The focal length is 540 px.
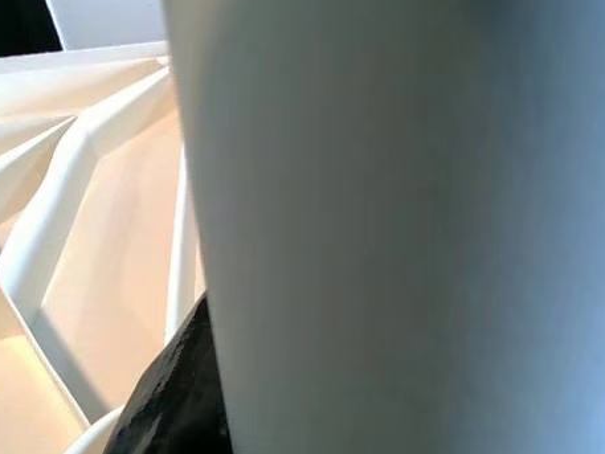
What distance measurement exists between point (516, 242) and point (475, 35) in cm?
1.9

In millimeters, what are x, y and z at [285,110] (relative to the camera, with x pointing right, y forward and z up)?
(-1, 47, 10)

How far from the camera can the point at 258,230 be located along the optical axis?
5.4cm

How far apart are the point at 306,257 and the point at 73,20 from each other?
680 mm

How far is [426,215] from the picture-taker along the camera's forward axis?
0.047 meters

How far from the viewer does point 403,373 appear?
0.177 ft

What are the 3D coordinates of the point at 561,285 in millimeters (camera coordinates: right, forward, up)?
(24, 48, -5)

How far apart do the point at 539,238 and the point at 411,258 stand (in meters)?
0.012

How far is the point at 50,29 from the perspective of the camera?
0.630 meters

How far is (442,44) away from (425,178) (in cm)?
1.1

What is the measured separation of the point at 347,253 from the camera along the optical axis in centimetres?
5.0

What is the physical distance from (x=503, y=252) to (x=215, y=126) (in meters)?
0.030

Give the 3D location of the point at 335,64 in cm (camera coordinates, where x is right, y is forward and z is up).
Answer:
(0.3, 4.4, 1.3)

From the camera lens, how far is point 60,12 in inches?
24.68

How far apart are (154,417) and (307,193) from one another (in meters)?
0.033

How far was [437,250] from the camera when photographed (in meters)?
0.048

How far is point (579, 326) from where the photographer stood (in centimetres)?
5.0

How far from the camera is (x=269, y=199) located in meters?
0.052
